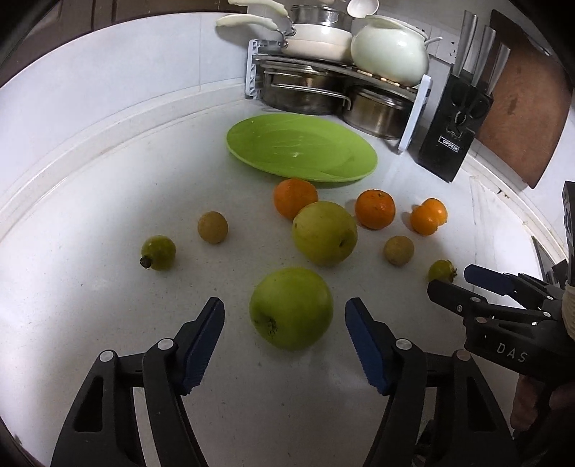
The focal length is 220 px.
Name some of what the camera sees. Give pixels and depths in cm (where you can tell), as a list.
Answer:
- green apple (291,308): 10.9 cm
- pale pot (389,47)
- brown board (520,107)
- corner rack (253,68): 40.4 cm
- white speckled desk (107,305): 13.1 cm

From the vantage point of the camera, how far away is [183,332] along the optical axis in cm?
7.9

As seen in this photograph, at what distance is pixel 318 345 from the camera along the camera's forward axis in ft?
0.455

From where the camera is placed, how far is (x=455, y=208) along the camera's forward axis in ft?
0.902

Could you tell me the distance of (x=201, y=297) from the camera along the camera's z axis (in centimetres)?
15.1

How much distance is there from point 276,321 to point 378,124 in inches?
17.14

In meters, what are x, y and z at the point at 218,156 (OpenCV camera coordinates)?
(-0.091, -0.119, 0.275)

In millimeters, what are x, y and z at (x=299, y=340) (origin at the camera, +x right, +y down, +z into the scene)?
(8, 52, 111)

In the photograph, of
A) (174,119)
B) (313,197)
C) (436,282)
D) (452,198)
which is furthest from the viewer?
(174,119)

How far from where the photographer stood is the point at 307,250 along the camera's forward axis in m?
0.158

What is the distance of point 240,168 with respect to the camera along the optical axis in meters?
0.259

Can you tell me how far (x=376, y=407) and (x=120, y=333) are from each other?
0.621ft

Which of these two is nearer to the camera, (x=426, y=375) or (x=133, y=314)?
(x=426, y=375)

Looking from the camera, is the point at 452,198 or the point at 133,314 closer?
the point at 133,314

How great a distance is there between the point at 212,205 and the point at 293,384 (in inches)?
6.93

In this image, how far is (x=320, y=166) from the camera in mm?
271

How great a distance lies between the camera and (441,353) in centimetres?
13.4

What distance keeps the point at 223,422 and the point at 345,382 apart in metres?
0.083
